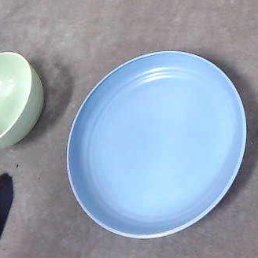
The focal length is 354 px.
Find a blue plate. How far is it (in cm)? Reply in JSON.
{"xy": [156, 142], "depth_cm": 37.9}
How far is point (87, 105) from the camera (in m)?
0.41
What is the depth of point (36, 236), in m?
0.40
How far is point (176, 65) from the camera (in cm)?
39.7
